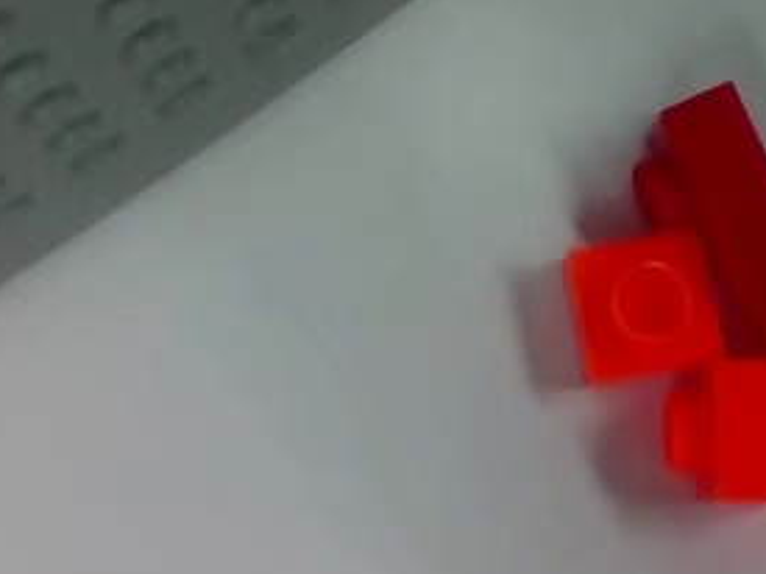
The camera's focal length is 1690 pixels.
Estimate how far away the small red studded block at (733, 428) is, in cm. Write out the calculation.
Physical size: about 1.5 cm
Edge pixels: (733, 360), (733, 502)
Size in pixels = 502 - 360 = 142 px
Distance from the camera = focal length * physical size / size in pixels = 1690 * 1.5 / 142 = 17.9 cm
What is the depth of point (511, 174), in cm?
20.2
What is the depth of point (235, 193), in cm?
20.2
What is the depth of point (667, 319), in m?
0.189
